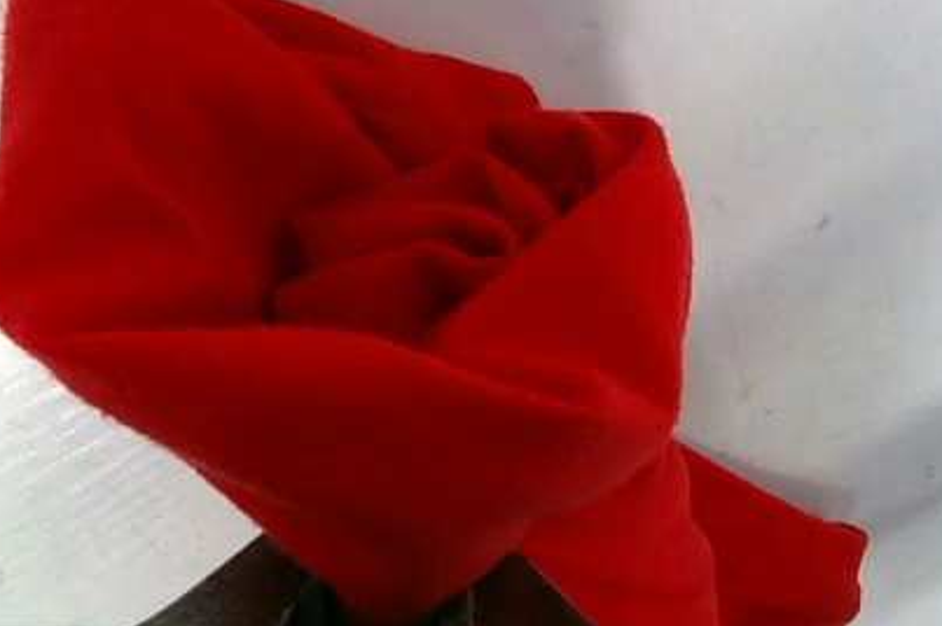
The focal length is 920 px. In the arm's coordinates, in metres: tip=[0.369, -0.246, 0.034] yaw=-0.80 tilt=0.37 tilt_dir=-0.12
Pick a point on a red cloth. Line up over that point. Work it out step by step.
Red cloth: pixel (379, 286)
Going straight down, the gripper lands at: (374, 390)
Offset right in the image ≈ -0.005 m
Offset up in the image ≈ 0.044 m
Image right, in the arm's axes = (cos(yaw), sin(yaw)) = (cos(-0.80), sin(-0.80)) = (0.697, -0.717)
Image up, in the arm's axes = (-sin(yaw), cos(yaw)) = (0.717, 0.697)
Move = offset right × image right + offset up × image up = -0.005 × (0.697, -0.717) + 0.044 × (0.717, 0.697) = (0.028, 0.034) m
New position = tip + move = (0.369, -0.246) + (0.028, 0.034) = (0.397, -0.212) m
Length of the move = √(0.028² + 0.034²) = 0.044 m
Lined up before moving (within 0.02 m)? 0.044 ≥ 0.02, so no
